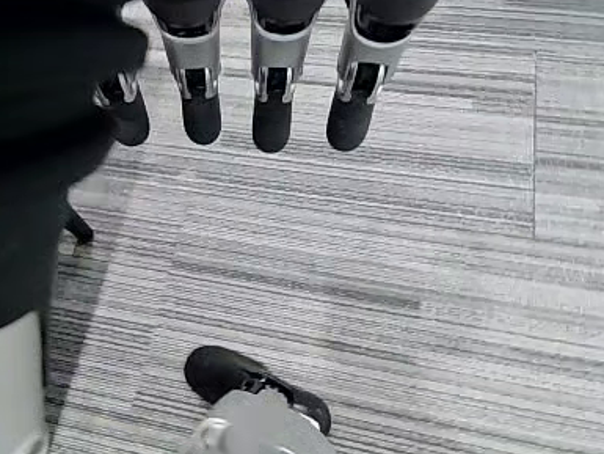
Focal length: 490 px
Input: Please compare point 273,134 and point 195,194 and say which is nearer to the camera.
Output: Point 273,134, it seems.
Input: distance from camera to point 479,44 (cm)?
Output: Roughly 80.4cm from the viewpoint.
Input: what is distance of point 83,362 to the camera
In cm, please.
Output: I'd say 58.0cm.
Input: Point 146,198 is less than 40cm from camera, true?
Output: no
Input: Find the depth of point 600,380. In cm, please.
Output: Roughly 59.7cm from the viewpoint.
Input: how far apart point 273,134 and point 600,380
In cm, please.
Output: Somewhere around 56.8cm.
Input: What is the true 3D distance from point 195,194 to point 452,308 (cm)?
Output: Approximately 36.5cm.
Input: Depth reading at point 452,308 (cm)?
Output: About 62.9cm from the camera.
